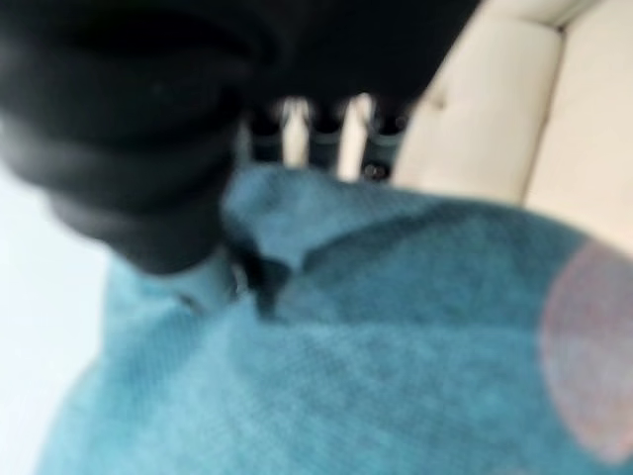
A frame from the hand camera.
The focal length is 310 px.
Along the camera's viewing axis, the point at (380, 201) is 9.7 cm out.
The estimated depth of the point at (365, 161) from the camera is 11.4 cm.
The estimated distance from the point at (365, 161) to the point at (197, 217) is 7.2 cm.
The point at (158, 389) lies at roughly 9.4 cm from the camera.
The camera is separated from the point at (256, 453) by 7.9 cm.
The point at (197, 217) is at a depth of 6.5 cm.
